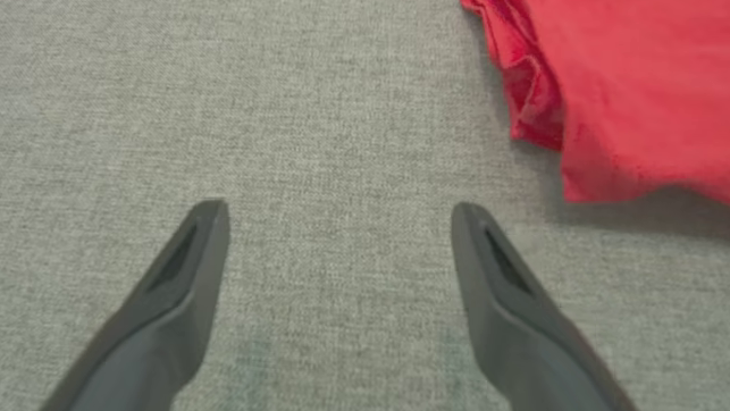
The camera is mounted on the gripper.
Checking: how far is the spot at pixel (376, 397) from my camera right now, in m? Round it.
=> Approx. 0.13 meters
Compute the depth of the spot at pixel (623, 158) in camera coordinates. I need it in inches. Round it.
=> Approx. 5 inches
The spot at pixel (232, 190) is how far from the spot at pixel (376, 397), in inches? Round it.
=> Approx. 3 inches
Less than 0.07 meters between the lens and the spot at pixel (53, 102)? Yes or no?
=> No
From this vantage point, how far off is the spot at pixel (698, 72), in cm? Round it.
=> Approx. 16 centimeters
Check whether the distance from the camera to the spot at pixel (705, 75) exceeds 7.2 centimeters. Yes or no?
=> Yes
